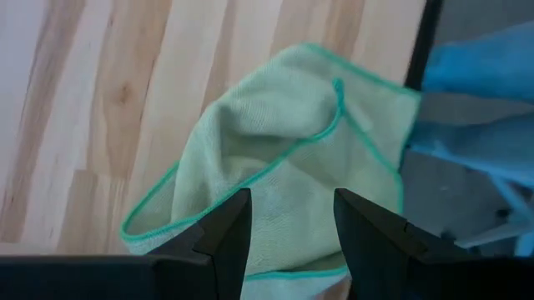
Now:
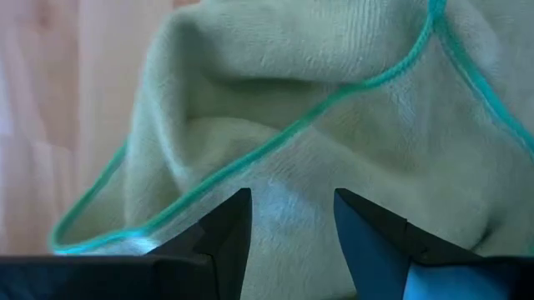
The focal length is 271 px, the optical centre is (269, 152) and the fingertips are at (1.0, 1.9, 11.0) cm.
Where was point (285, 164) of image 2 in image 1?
[273, 180]
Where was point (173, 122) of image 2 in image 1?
[217, 156]
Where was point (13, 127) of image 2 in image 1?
[87, 165]
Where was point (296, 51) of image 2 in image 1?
[276, 122]
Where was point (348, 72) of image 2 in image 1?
[302, 133]
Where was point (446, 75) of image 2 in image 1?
[349, 135]
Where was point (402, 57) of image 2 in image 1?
[328, 126]
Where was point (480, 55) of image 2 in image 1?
[363, 126]
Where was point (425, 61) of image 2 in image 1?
[338, 128]
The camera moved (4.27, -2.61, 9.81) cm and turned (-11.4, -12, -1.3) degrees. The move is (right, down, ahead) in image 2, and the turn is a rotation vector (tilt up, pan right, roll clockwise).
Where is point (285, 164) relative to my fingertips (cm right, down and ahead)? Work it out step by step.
Same point in image 1: (273, 180)
Lens distortion: small
Without the rotation = (273, 180) rotated by (11.4, 12, 1.3) degrees = (331, 126)
Disparity in x = 331 − 285 = 46 px
Pixels from centre = 331 − 269 = 62 px
Depth = (focal length × move right − pixels from centre × move ahead) ÷ disparity = (271 × 4.27 − 62 × 9.81) ÷ 46 = (1157.17 − 608.22) ÷ 46 = 548.95 ÷ 46 = 11.9 cm
Right of the camera = (x − centre x) × depth ÷ focal length = (285 − 269) × 11.9 ÷ 271 = 0.7 cm
Down from the camera = (y − centre y) × depth ÷ focal length = (164 − 152) × 11.9 ÷ 271 = 0.5 cm
Offset = (right, down, depth) − fingertips = (0.7, 0.5, 11.9) − (1.0, 1.9, 11.0) = (-0.3, -1.4, 0.9) cm
Would closing now pinch that exact spot? maybe
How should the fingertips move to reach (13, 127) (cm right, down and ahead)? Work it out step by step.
Same point in image 1: (87, 165)
Lens distortion: small
Without the rotation = (87, 165) rotated by (11.4, 12, 1.3) degrees = (159, 109)
Disparity in x = 159 − 13 = 146 px
Pixels from centre = 159 − 269 = -110 px
Depth = (focal length × move right − pixels from centre × move ahead) ÷ disparity = (271 × 4.27 − (-110) × 9.81) ÷ 146 = (1157.17 − (-1079.1)) ÷ 146 = 2236.27 ÷ 146 = 15.3 cm
Right of the camera ≈ -14.6 cm
Down from the camera ≈ -1.5 cm
Offset = (right, down, depth) − fingertips = (-14.6, -1.5, 15.3) − (1.0, 1.9, 11.0) = (-15.6, -3.4, 4.3) cm
Would closing now pinch that exact spot? no
